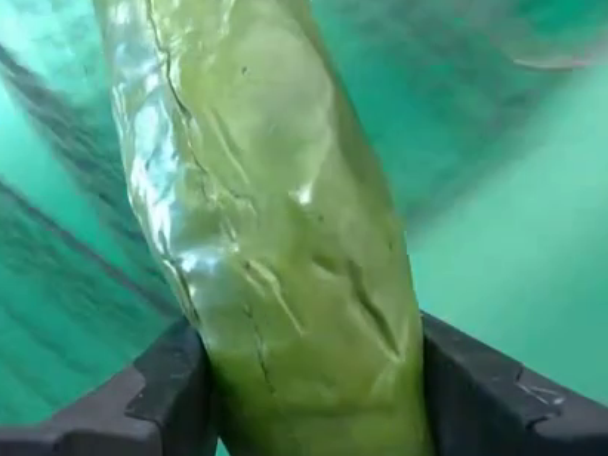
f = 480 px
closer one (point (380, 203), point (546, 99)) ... point (380, 203)
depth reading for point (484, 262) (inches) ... 14.2
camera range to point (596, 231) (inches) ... 14.9
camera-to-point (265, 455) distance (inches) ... 3.1
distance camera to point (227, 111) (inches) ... 3.0
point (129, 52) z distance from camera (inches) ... 3.3
